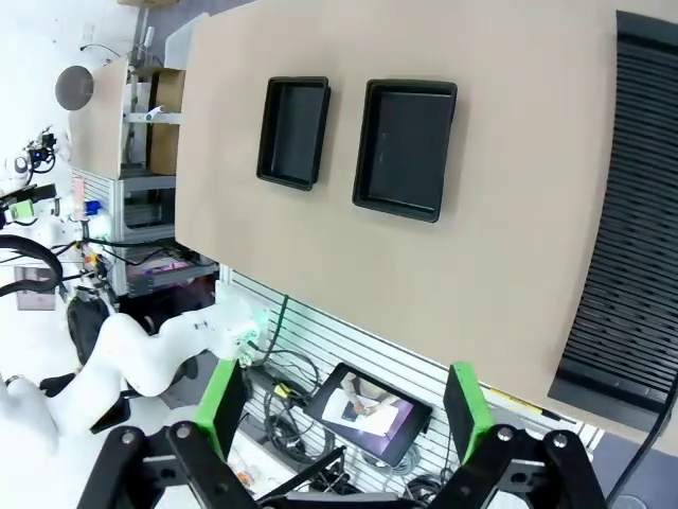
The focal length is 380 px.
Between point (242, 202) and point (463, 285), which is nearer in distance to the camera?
point (463, 285)

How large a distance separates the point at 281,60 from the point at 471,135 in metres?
0.40

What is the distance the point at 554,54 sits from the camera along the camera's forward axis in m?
0.37

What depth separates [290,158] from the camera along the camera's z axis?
26.19 inches

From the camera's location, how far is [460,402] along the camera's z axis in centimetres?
11.7

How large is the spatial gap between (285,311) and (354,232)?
416 millimetres

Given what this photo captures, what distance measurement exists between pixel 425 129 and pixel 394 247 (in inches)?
7.12

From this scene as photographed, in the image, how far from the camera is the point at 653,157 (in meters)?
0.31

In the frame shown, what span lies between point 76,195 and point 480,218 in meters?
2.46

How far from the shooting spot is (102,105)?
155.9cm

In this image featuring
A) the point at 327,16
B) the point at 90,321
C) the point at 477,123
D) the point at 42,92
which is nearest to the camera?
the point at 477,123

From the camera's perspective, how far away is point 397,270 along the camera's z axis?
573mm

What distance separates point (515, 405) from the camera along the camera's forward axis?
613 millimetres

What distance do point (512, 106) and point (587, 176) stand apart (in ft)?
0.43

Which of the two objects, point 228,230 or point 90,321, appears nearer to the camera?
point 228,230

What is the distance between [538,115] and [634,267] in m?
0.22

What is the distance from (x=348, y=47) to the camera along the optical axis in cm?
54.9

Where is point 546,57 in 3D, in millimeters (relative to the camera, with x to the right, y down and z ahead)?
(263, -261, 378)

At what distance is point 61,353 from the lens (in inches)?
99.53

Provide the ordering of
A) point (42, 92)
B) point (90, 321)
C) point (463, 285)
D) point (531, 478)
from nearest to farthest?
point (531, 478), point (463, 285), point (90, 321), point (42, 92)

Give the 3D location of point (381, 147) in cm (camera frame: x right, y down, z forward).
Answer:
(6.6, -17.5, 54.8)

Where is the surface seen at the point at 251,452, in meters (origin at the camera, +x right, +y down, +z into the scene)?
(-0.278, 0.605, 1.101)

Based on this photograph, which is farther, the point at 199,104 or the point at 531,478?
the point at 199,104
